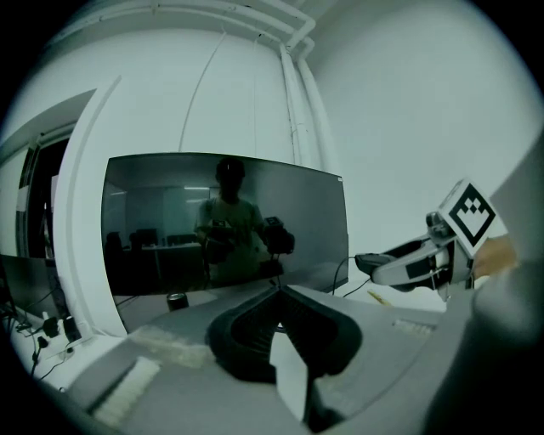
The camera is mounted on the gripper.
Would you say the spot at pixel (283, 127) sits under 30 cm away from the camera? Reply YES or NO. NO.
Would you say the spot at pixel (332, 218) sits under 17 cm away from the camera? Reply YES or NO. NO.
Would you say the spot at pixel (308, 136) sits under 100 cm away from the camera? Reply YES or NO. YES.
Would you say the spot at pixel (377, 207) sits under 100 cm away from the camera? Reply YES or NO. YES.
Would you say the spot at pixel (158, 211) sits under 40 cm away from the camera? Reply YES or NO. YES.
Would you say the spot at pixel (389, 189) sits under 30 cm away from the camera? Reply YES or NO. NO.
